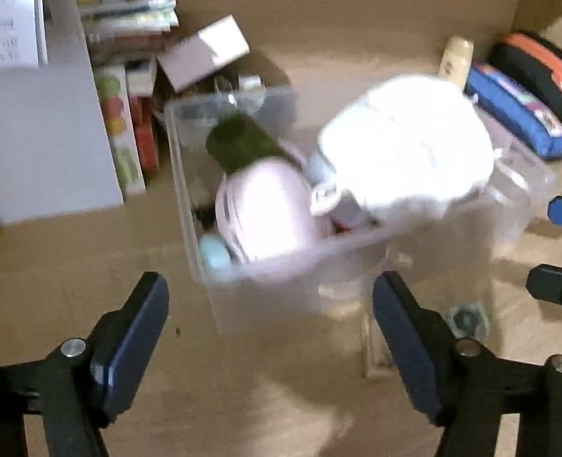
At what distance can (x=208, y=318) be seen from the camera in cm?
20.8

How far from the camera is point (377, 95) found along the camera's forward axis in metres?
0.19

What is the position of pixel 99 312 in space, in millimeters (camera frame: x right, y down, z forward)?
(-115, 57, 201)

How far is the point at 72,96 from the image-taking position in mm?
194

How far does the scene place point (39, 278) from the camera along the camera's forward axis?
21.1 centimetres

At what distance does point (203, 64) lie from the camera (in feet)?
0.85

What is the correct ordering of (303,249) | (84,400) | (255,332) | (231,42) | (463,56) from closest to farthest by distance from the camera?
1. (84,400)
2. (303,249)
3. (255,332)
4. (231,42)
5. (463,56)

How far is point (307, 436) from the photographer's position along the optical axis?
0.16 meters

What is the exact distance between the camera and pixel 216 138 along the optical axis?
0.761 feet

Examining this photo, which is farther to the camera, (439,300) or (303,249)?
(439,300)

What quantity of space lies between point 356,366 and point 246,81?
9.73 inches

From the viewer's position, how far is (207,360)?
189mm

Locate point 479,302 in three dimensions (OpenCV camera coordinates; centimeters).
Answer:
(14.2, 5.6, 22.0)

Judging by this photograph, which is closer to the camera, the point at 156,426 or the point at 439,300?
the point at 156,426

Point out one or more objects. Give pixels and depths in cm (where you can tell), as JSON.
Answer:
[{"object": "small box", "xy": [204, 51], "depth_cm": 25.2}, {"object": "clear plastic bin", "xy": [265, 281]}, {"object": "dark green bottle", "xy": [239, 142], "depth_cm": 22.6}, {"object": "white folder", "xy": [44, 126], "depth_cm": 20.0}, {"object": "white drawstring pouch", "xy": [404, 147], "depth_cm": 17.1}]

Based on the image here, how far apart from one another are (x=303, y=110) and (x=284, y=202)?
15.1 centimetres

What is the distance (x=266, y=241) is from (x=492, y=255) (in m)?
0.20

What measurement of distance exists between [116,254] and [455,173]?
0.22 m
